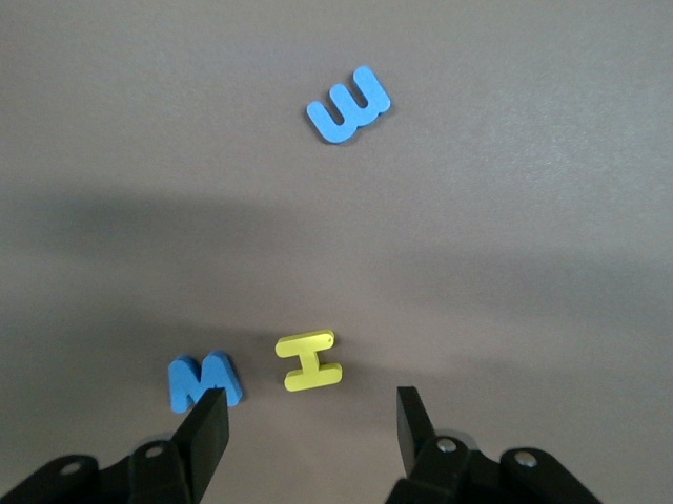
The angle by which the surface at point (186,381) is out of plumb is 88°.
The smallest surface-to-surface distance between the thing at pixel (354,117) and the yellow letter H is 9.6 cm.
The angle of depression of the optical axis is 80°.
